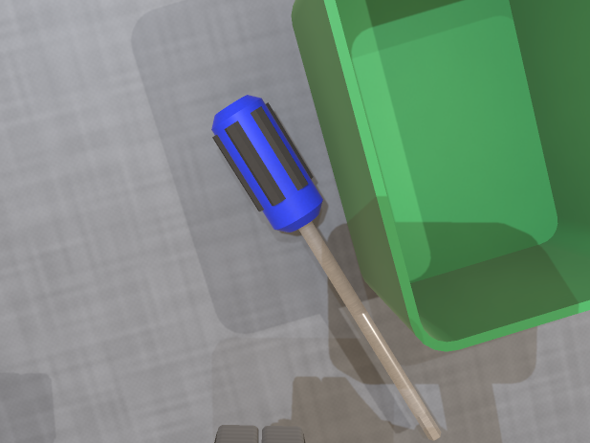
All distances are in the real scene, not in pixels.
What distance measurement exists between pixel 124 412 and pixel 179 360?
0.082ft

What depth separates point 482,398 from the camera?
0.203m

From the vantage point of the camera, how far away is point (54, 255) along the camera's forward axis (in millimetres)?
182

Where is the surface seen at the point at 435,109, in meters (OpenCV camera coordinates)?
(0.043, -0.034, 0.185)

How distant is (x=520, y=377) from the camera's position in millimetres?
203

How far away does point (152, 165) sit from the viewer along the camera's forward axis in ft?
0.594

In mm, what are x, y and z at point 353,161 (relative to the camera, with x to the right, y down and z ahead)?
(14, -15, 149)

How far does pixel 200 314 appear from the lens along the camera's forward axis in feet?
0.620

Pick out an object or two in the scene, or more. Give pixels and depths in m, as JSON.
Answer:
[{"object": "screwdriver", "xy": [295, 209], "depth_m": 0.169}, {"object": "bin", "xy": [491, 151], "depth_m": 0.189}]

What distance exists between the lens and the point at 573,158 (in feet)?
0.573

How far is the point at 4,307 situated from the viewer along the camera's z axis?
18.2cm

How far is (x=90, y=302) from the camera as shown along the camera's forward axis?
7.28 inches

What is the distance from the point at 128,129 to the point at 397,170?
8.4 cm
